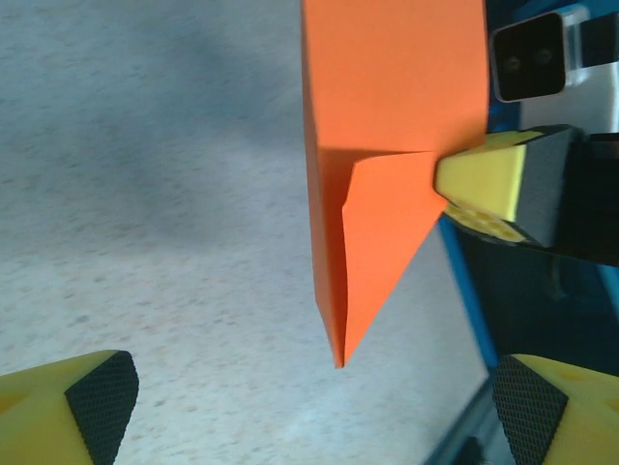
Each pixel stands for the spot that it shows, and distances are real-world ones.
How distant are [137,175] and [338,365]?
0.691ft

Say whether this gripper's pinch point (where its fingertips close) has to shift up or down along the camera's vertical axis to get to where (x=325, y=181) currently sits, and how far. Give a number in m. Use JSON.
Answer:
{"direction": "up", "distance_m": 0.055}

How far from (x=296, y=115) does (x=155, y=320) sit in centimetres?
29.5

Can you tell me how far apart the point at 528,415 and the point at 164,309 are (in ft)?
0.795

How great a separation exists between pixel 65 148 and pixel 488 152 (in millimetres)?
260

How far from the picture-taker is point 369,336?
43.4cm

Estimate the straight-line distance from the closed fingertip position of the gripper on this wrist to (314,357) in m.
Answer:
0.281

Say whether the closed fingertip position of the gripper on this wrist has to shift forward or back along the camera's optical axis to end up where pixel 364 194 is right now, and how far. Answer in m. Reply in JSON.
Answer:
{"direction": "forward", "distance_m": 0.060}

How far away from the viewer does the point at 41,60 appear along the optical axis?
0.256 metres

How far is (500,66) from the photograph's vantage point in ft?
0.731

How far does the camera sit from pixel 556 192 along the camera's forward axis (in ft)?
0.602

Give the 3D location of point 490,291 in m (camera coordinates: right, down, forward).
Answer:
(0.342, 0.111, 0.705)

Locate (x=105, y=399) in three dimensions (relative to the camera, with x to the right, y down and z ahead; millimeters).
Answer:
(-45, 37, 82)

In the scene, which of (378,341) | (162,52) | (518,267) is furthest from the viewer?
(518,267)

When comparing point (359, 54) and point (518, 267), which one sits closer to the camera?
point (359, 54)

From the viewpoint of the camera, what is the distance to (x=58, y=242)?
23.2 cm

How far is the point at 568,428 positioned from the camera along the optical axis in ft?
0.221

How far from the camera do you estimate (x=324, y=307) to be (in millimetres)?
177

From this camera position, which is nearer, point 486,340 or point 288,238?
point 288,238

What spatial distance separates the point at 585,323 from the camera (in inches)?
24.36

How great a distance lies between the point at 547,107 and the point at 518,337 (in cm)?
59.2

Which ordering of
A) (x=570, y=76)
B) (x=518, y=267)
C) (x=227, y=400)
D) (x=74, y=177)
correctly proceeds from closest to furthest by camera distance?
(x=570, y=76)
(x=74, y=177)
(x=227, y=400)
(x=518, y=267)

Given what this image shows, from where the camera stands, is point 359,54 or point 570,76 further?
point 570,76

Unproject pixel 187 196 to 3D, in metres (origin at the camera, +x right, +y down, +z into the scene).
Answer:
(-0.101, -0.029, 0.310)

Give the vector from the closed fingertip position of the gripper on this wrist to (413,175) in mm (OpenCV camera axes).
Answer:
(46, -59, 76)

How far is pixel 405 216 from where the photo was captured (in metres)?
0.169

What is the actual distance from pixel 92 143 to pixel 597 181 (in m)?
0.310
